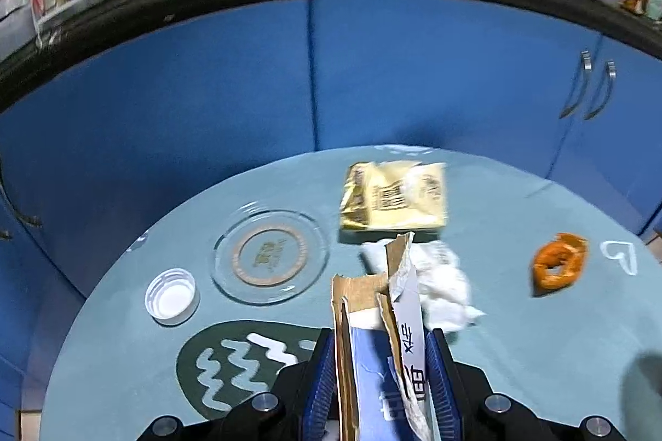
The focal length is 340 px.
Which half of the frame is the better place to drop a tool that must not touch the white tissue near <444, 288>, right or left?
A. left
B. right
A. left
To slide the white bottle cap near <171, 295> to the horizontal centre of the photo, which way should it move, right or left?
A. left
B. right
B. right
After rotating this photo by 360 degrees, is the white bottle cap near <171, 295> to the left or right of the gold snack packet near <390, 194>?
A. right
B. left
B. left
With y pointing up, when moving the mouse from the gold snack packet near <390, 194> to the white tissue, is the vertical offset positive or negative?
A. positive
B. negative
B. negative
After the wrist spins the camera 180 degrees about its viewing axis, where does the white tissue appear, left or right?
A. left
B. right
A. left
